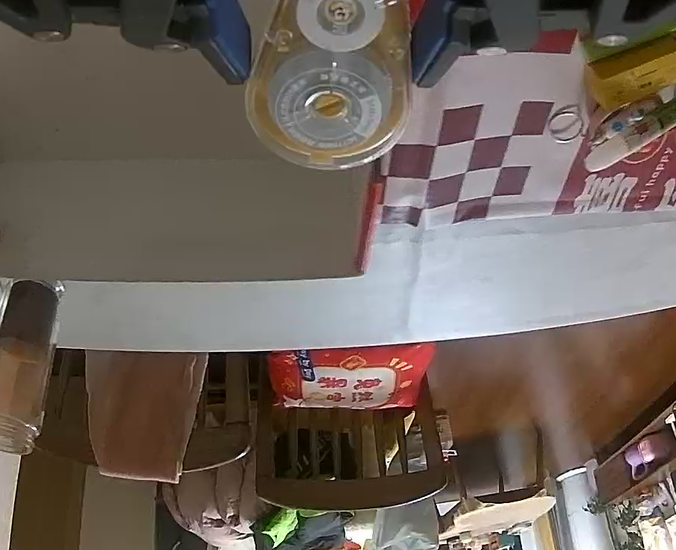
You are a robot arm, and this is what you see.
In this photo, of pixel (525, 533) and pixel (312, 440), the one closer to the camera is pixel (312, 440).
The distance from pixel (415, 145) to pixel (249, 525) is 1.64 metres.
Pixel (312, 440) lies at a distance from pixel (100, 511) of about 0.85 metres.
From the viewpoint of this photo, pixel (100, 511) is 1.78 metres away.
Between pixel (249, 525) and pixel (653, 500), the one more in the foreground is pixel (249, 525).
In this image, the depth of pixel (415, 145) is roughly 0.38 metres.
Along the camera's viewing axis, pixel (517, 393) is 2.65 metres out.
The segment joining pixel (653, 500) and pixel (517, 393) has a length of 1.81 metres.
